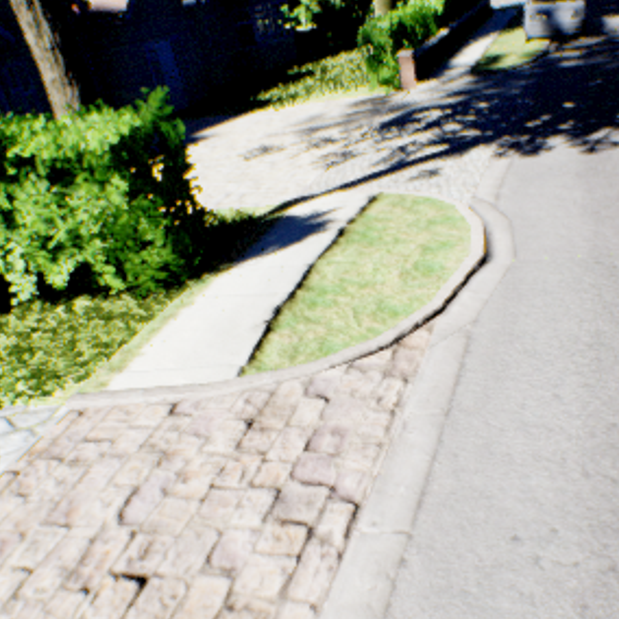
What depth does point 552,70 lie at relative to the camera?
1848cm

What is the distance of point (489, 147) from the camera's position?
12.6 meters

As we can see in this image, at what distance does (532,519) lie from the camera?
162 inches

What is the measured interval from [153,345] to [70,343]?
1188 millimetres

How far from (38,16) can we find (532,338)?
7003 millimetres

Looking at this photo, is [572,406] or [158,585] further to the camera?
[572,406]

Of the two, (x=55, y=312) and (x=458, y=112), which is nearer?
(x=55, y=312)

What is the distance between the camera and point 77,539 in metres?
4.91

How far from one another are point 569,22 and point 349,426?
21284mm

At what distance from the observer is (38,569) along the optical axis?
4714 millimetres

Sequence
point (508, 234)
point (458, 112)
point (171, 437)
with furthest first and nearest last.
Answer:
point (458, 112) → point (508, 234) → point (171, 437)

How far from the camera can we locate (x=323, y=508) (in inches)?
182

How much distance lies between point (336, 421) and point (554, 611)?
2.44 meters

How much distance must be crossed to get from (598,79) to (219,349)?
13216 millimetres

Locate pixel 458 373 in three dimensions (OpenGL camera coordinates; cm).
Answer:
(130, -57, -587)

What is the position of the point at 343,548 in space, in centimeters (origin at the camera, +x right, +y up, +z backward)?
(23, -151, -425)

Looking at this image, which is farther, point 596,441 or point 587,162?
point 587,162

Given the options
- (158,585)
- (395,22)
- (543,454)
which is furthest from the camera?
(395,22)

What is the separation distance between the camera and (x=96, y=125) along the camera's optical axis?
28.0 feet

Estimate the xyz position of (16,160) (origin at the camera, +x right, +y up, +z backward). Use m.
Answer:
(-3.44, 1.72, -8.91)

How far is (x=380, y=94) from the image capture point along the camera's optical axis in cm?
2046

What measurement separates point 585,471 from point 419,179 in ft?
25.5

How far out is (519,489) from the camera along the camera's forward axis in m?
4.39
